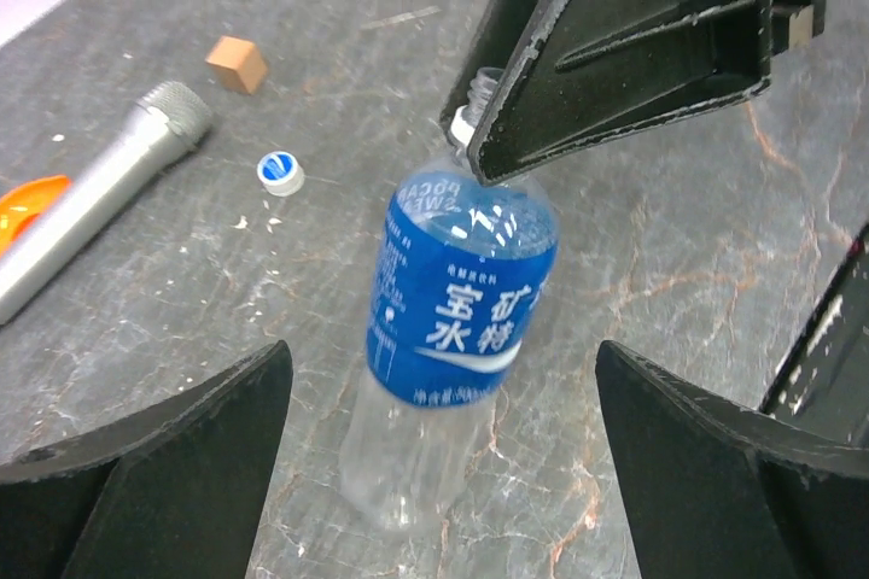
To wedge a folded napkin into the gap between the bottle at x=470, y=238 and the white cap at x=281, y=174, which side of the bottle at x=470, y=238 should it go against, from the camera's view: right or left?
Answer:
left
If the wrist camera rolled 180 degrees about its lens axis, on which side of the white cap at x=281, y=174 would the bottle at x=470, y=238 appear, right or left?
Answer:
left
